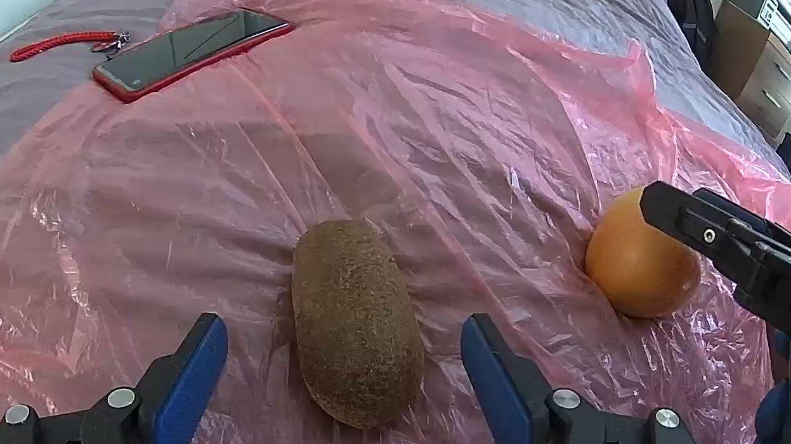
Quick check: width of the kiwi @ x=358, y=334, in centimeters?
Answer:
3.8 cm.
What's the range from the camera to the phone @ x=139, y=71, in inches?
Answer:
9.2 in.
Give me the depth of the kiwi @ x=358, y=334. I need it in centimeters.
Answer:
11.2 cm.
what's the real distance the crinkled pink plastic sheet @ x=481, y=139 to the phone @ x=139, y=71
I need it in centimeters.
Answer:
22.7 cm.
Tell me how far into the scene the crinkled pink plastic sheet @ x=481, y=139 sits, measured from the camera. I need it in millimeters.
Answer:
191 mm.
